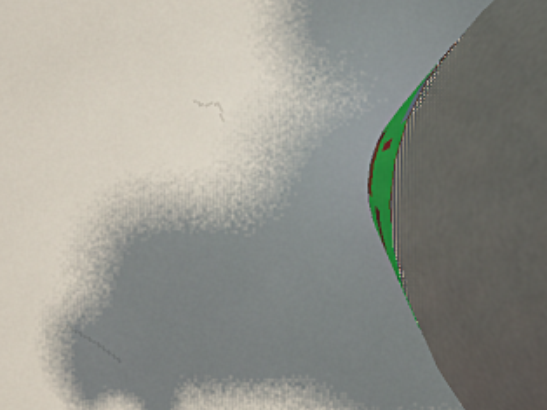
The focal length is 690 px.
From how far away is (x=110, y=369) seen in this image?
0.178 metres

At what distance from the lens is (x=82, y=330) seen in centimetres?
17.9

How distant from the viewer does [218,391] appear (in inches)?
6.92

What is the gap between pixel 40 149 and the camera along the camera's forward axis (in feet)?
0.582

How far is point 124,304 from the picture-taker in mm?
177

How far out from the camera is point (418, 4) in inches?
6.50

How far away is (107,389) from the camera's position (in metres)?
0.179

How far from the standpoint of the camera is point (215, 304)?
0.175 meters
